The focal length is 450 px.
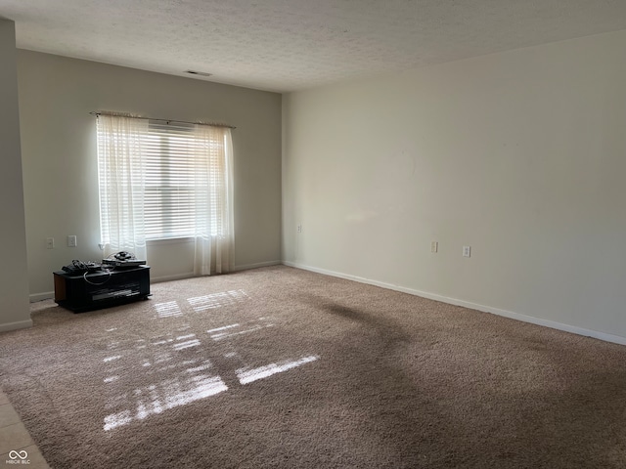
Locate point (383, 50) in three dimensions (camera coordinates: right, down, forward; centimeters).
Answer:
(66, -173, 425)

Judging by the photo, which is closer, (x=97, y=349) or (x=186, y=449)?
(x=186, y=449)

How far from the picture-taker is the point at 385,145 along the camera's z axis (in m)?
5.33

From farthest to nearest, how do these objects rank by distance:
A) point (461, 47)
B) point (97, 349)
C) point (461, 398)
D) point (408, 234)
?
1. point (408, 234)
2. point (461, 47)
3. point (97, 349)
4. point (461, 398)

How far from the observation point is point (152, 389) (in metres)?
2.79

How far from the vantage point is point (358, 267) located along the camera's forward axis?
579 cm

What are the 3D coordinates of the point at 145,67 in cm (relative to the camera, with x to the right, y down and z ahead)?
(-192, -191, 518)

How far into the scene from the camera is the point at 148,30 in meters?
3.80

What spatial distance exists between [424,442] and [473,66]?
11.8 feet

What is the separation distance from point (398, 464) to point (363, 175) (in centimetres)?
397

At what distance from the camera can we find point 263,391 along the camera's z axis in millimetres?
2770

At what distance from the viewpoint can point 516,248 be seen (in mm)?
4250

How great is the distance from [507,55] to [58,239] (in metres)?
4.86

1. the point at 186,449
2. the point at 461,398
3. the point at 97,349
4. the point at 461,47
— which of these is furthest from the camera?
the point at 461,47

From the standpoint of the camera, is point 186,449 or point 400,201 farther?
point 400,201

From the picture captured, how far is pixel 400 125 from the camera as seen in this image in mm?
5152

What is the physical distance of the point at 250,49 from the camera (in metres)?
4.29

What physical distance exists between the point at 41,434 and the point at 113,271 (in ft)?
8.27

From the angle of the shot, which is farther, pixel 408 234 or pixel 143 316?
pixel 408 234

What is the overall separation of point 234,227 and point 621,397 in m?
4.78

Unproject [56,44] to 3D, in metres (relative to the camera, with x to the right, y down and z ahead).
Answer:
(-2.42, -1.80, 4.29)

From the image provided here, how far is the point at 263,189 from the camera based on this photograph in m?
6.63

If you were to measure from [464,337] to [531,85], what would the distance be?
7.58 feet
